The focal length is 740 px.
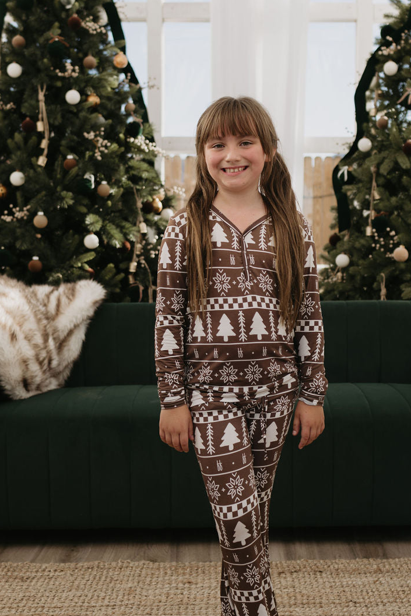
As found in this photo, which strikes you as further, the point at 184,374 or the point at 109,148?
the point at 109,148

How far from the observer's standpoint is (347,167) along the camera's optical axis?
3.86 meters

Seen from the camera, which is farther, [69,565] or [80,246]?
[80,246]

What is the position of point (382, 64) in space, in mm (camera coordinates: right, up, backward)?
(901, 1241, -3716)

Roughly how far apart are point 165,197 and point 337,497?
6.26 ft

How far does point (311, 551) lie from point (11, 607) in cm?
97

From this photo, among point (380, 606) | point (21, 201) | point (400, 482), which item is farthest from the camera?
point (21, 201)

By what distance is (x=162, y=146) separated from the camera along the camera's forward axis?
4.98 metres

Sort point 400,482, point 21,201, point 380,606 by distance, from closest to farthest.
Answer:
point 380,606, point 400,482, point 21,201

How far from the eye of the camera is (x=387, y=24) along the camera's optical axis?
147 inches

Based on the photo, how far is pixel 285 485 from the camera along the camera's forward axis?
2520 mm

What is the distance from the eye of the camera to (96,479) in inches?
100

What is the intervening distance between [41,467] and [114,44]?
2231 mm

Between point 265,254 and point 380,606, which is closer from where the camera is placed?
point 265,254

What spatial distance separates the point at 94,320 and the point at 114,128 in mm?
1124

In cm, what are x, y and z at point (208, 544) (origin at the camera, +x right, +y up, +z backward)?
(1, -81, -258)

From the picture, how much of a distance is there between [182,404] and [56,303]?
5.00 ft

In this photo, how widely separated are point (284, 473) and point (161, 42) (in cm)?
345

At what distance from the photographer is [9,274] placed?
3.56 metres

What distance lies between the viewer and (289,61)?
462 cm

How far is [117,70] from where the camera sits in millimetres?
3751

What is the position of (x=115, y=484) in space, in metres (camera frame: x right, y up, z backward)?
(-0.30, -0.60, -2.54)

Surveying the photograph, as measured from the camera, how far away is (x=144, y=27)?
198 inches
